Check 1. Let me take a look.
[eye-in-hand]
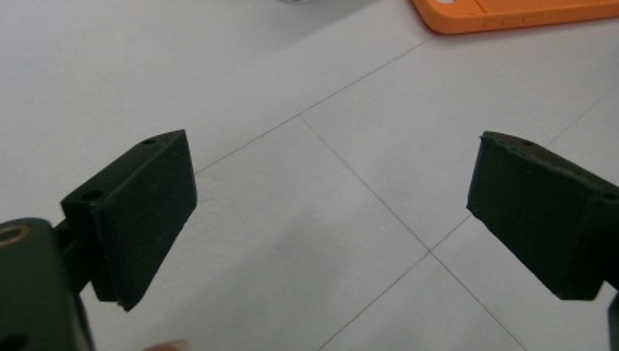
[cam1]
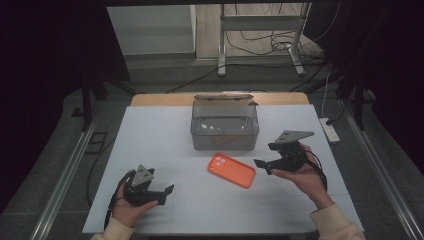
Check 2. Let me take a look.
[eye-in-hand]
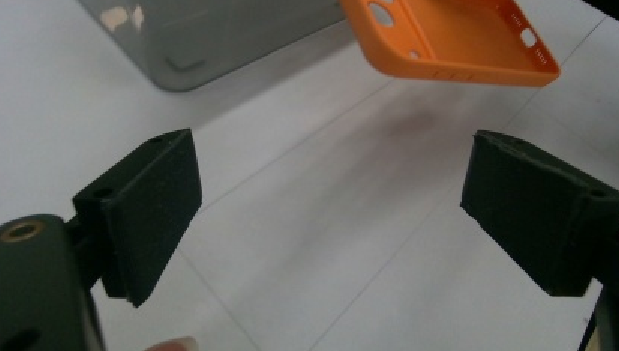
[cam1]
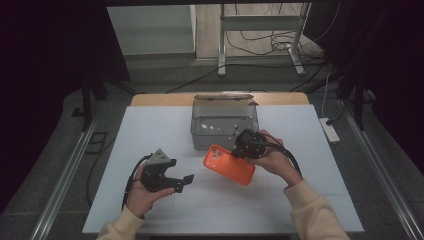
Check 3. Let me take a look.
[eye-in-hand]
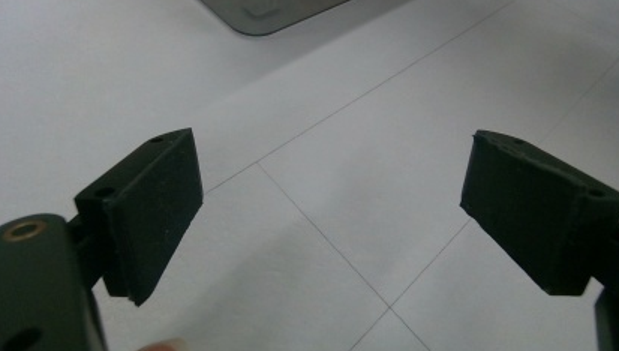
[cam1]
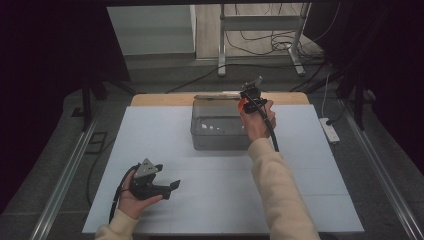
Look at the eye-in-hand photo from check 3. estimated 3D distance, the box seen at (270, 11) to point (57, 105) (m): 0.147
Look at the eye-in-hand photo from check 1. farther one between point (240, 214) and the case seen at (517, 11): case seen at (517, 11)
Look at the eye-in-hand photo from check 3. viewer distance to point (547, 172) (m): 0.070
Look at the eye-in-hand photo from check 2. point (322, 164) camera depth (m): 0.216
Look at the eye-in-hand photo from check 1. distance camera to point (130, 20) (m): 0.211
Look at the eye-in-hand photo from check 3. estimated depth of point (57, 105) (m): 0.171
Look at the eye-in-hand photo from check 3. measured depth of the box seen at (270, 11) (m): 0.232
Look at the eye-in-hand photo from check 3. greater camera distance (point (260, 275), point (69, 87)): point (69, 87)
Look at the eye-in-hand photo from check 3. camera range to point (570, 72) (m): 0.238
